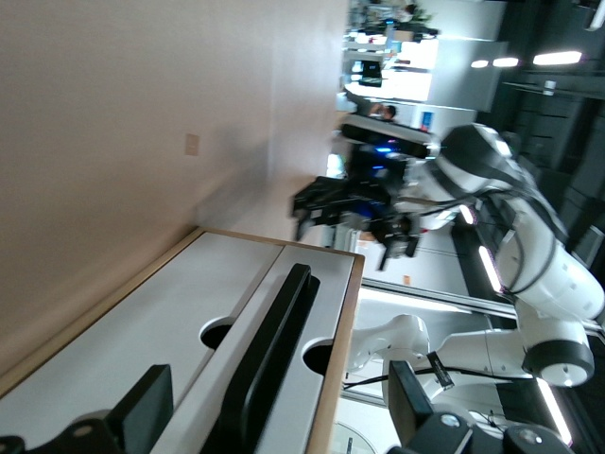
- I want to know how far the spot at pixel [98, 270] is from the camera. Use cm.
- 29.9 centimetres
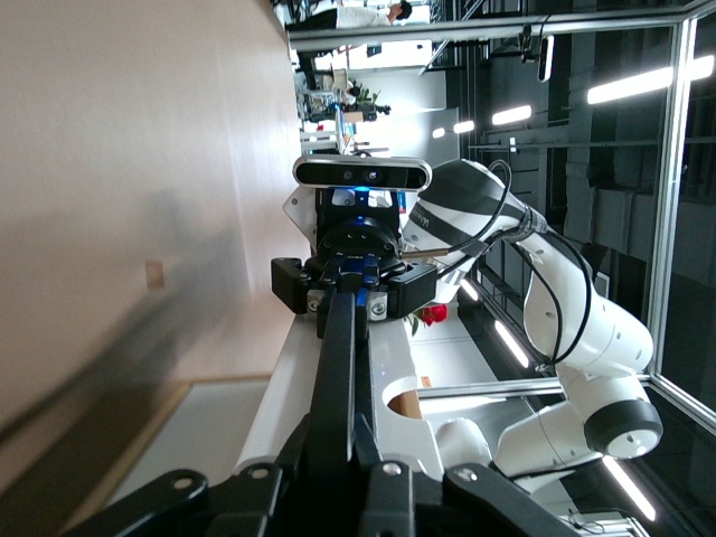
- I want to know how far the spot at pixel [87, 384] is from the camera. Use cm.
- 26.6 centimetres
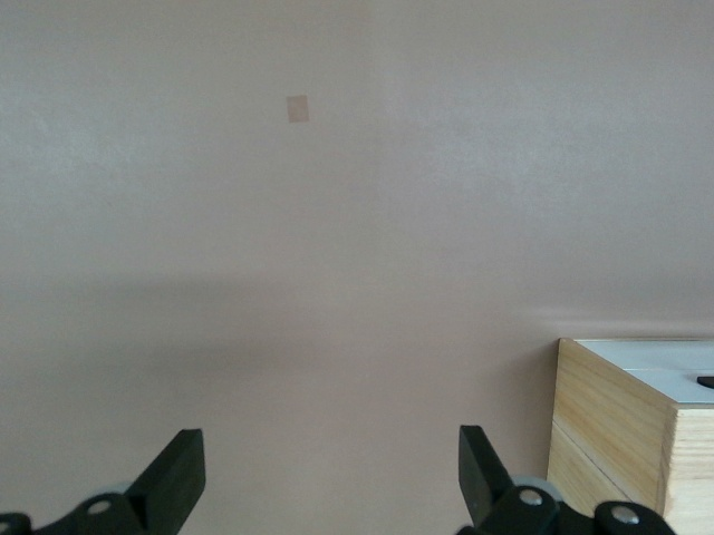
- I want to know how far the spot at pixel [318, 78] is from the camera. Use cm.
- 50.5 centimetres
